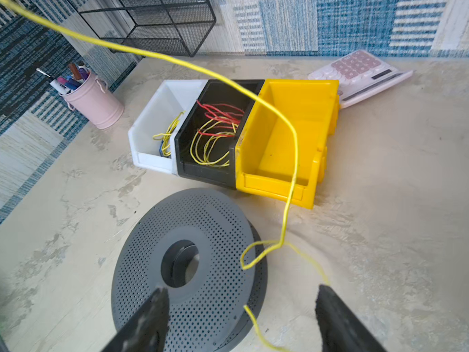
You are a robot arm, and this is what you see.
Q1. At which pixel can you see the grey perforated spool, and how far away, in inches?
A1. 202,218, 12 inches

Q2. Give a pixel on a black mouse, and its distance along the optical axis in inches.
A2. No black mouse in view, so I can't say.

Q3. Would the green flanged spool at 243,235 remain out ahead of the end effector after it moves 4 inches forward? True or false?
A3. I can't answer that: there isn't a green flanged spool in the photo.

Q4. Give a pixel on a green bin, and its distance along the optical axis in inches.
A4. I don't see any green bin in this image.

